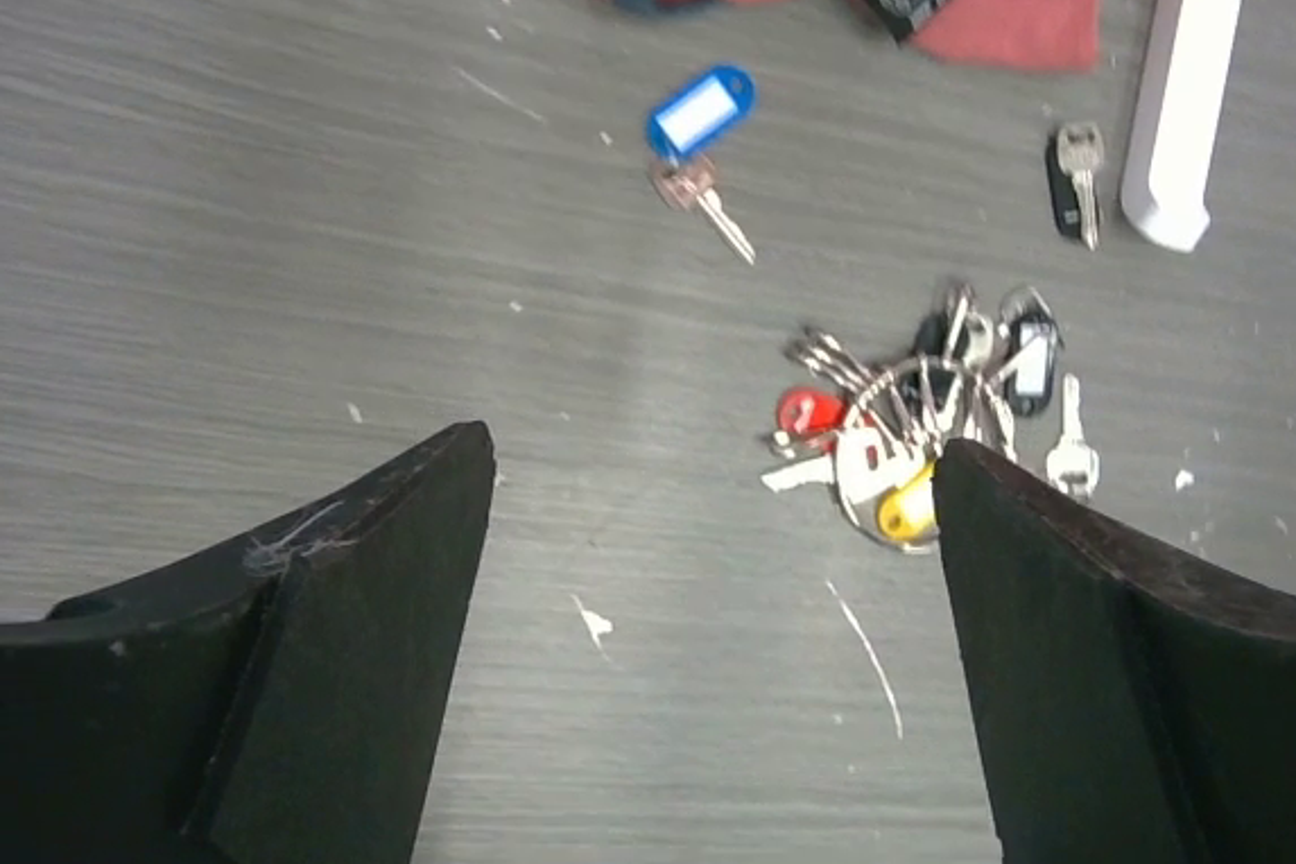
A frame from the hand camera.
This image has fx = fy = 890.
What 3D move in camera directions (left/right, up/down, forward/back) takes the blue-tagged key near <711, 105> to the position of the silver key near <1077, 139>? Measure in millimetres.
Right by 162 mm; down by 2 mm; forward by 45 mm.
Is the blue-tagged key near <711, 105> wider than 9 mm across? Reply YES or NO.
YES.
